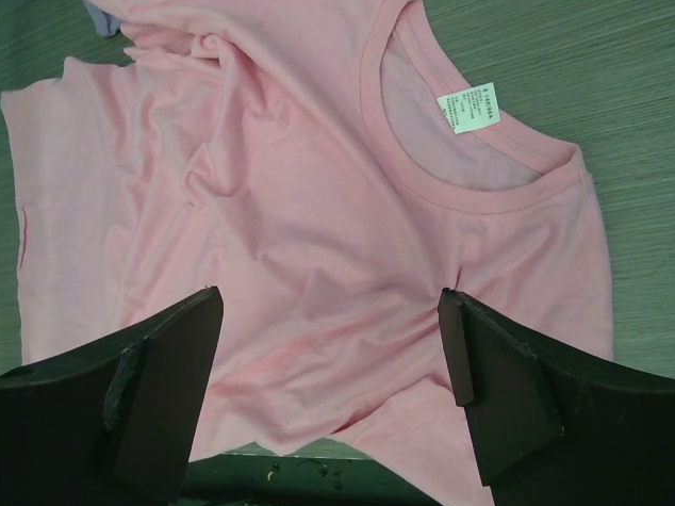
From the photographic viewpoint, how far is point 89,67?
0.427 meters

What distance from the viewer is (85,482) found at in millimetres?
75

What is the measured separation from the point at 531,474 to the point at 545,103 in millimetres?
273

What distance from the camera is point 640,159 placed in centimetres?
26.7

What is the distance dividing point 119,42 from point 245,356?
355 mm

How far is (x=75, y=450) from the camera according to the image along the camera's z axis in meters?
0.069

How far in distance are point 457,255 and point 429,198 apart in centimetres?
4.7

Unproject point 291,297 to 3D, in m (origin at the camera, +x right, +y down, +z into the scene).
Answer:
(-0.039, 0.038, 0.351)

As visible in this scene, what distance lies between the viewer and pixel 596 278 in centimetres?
27.2

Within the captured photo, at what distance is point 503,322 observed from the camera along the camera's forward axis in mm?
111

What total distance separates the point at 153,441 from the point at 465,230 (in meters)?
0.254

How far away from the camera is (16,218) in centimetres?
48.6

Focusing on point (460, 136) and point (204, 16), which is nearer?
point (460, 136)

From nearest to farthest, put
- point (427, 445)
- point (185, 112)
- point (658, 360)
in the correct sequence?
point (658, 360)
point (427, 445)
point (185, 112)

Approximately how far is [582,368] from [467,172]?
0.244m

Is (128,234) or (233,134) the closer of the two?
(233,134)

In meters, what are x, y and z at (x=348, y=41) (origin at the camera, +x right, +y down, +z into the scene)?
(0.009, -0.175, 0.342)

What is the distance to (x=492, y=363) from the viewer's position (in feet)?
0.347

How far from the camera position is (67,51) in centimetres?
46.7

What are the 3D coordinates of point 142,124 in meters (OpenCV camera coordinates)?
(-0.188, -0.124, 0.399)

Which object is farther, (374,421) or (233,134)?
(233,134)

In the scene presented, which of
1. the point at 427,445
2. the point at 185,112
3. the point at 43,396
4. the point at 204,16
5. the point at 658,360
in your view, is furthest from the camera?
the point at 185,112

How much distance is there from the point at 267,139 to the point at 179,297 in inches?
6.62
